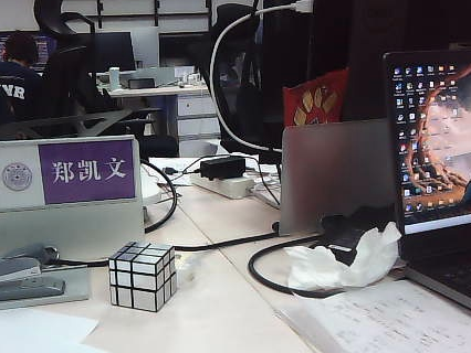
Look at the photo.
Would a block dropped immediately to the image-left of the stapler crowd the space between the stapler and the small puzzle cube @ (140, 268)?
no

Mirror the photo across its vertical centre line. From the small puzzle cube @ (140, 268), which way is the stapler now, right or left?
right

